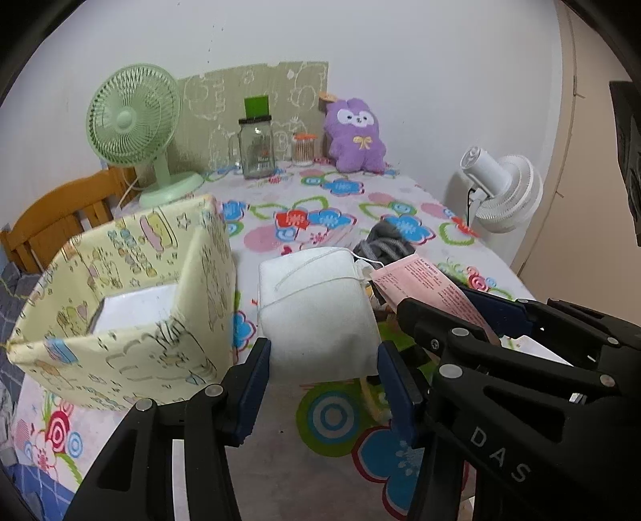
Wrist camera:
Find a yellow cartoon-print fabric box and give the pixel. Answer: 120,305
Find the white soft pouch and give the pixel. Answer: 316,313
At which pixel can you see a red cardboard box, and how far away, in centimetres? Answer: I don't see a red cardboard box.
